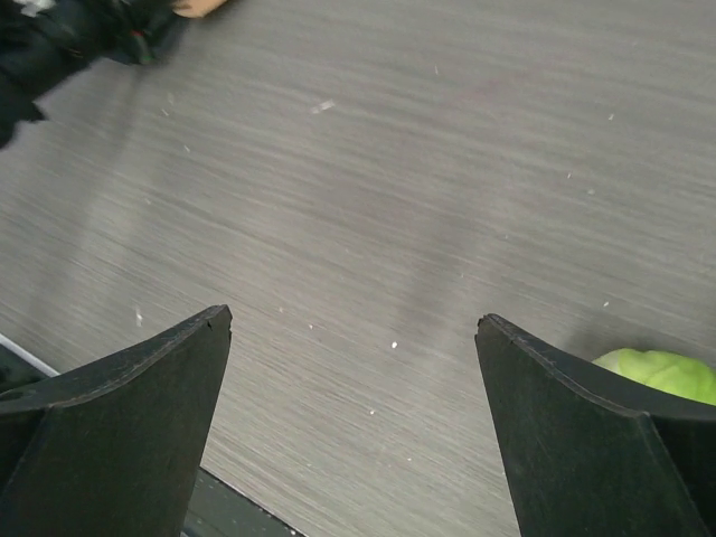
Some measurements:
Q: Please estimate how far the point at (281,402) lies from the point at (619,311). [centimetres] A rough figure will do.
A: Close to 30cm.
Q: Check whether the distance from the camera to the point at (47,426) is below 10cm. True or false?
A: true
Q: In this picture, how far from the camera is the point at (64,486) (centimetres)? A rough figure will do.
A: The point at (64,486) sits about 7cm away.
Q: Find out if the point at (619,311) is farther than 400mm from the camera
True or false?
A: false
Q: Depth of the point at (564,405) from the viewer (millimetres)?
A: Depth: 87mm.
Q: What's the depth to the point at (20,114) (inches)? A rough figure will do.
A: About 15in from the camera.
